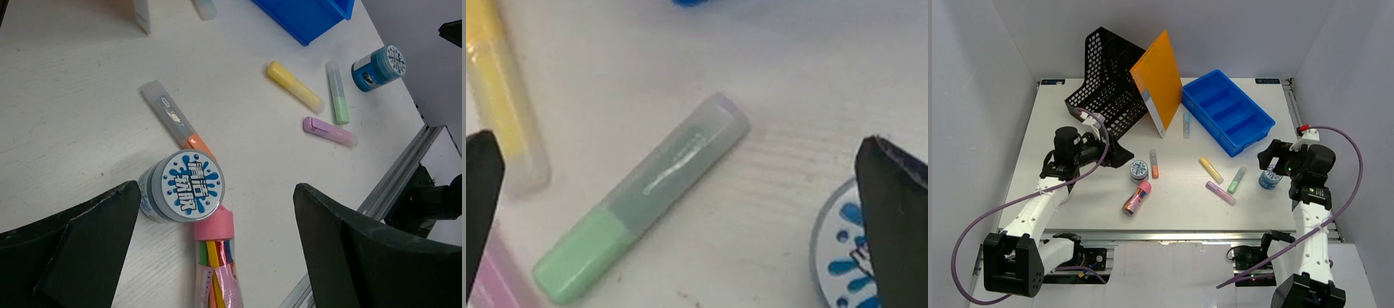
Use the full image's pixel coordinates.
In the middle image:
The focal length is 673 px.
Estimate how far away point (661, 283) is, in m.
0.299
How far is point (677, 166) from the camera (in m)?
0.299
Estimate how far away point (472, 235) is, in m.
0.134
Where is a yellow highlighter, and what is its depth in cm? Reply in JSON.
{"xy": [496, 74], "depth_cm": 32.6}
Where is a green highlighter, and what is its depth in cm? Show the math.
Location: (641, 199)
Edges: (545, 294), (735, 106)
Apparent size = sqrt((735 - 545)^2 + (294 - 106)^2) = 267 px
Physical size: about 11.7 cm
Depth = focal length * physical size / apparent size = 673 * 11.7 / 267 = 29.5 cm
